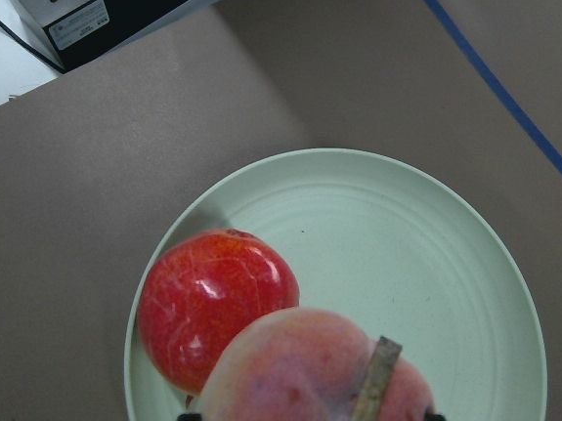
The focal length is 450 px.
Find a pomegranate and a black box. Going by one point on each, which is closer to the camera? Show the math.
Pomegranate: at (213, 304), depth ≈ 19.6 cm
Black box: at (135, 1), depth ≈ 38.8 cm
Compare the depths: 19.6 < 38.8
Closer: pomegranate
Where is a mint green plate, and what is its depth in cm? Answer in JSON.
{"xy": [417, 256], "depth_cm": 28.1}
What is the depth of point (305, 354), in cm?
13.7
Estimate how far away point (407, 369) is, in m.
0.147
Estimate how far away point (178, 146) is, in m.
0.292
